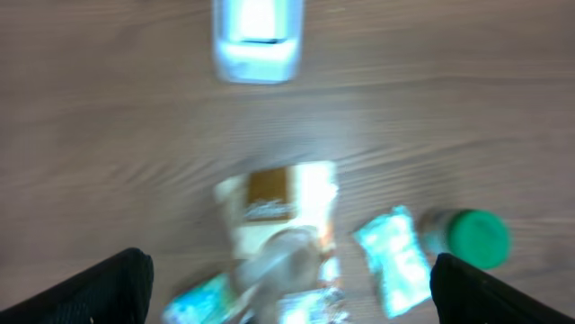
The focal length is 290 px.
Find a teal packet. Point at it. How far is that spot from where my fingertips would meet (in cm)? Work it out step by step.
Where the fingertips would meet: pixel (286, 266), depth ≈ 9.5 cm
Teal packet: pixel (400, 270), depth ≈ 37.6 cm
Forward = object depth - fingertip depth = 37.6 - 9.5 = 28.1 cm
Right of the fingertips ≈ 14.4 cm
Down from the fingertips ≈ 10.5 cm
Total distance = sqrt(forward^2 + right^2 + down^2) = sqrt(28.1^2 + 14.4^2 + 10.5^2) = 33.3 cm
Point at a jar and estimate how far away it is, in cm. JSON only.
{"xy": [465, 233], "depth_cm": 33.0}
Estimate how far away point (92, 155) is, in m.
0.394
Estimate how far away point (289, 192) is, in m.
0.343
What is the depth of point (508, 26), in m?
0.463
